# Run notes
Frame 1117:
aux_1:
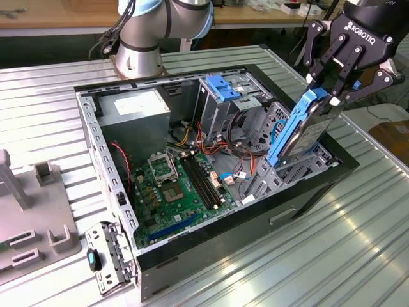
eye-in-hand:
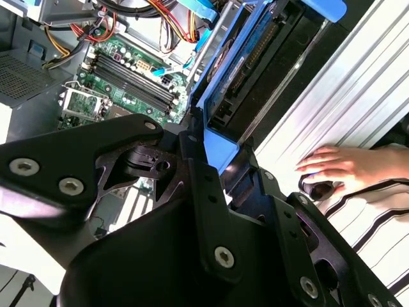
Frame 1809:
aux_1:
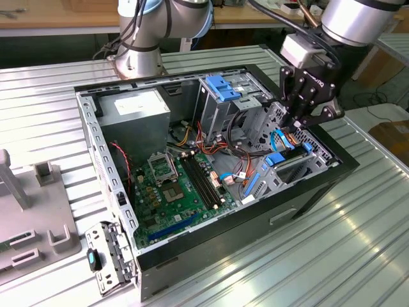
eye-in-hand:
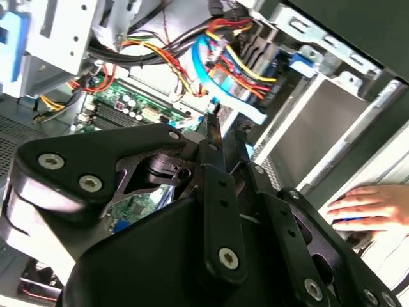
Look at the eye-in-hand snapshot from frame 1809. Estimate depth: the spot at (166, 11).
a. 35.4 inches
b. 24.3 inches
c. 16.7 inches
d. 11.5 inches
d
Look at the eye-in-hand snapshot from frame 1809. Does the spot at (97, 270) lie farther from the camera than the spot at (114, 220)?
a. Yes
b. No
b
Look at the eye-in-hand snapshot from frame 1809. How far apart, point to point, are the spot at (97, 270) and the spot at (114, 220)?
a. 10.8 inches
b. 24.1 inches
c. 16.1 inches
c
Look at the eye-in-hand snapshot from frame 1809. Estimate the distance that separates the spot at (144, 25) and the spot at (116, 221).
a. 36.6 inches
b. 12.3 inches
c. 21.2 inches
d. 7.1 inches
b
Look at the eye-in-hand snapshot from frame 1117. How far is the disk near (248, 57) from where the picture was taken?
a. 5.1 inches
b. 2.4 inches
a
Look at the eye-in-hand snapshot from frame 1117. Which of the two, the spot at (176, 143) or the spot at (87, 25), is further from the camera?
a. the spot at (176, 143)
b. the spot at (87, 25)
b
